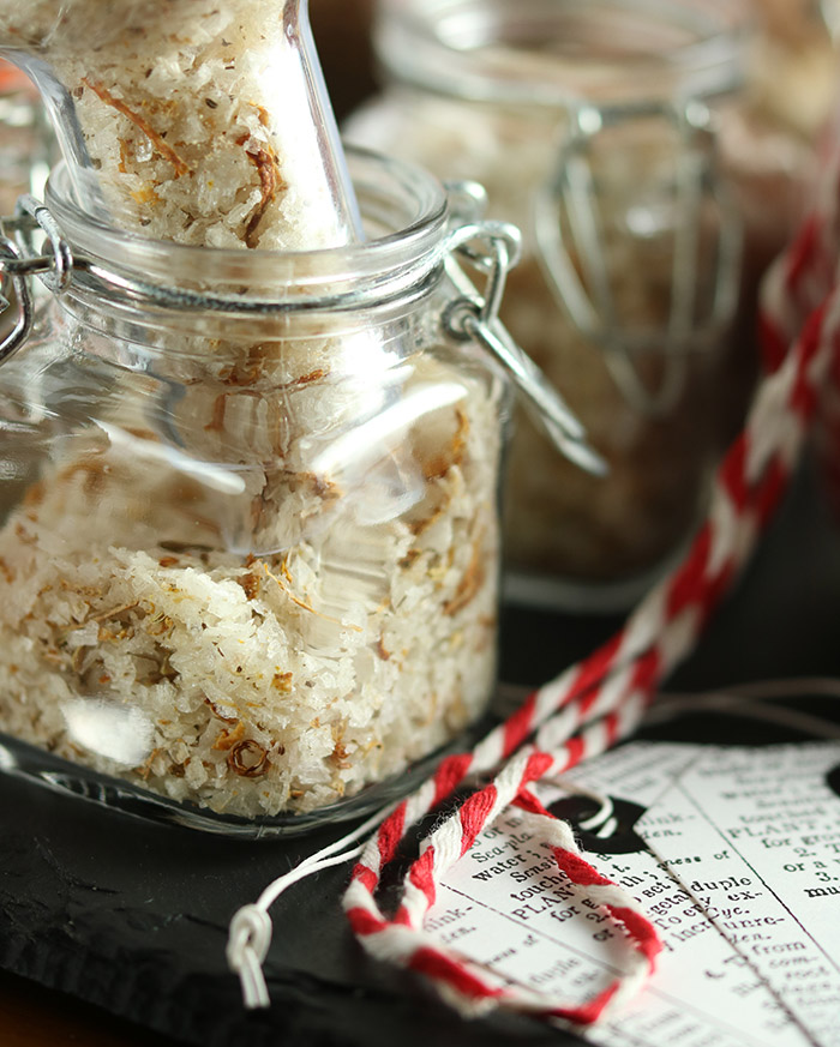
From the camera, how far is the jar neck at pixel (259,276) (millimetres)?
Looking through the camera, the jar neck at pixel (259,276) is about 244 millimetres away.

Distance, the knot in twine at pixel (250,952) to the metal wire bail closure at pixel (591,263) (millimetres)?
The distance from the knot in twine at pixel (250,952) to the metal wire bail closure at pixel (591,263) is 131 millimetres.

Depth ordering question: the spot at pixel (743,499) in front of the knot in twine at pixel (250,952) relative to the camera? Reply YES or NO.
NO

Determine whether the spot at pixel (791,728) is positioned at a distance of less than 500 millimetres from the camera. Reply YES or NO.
YES

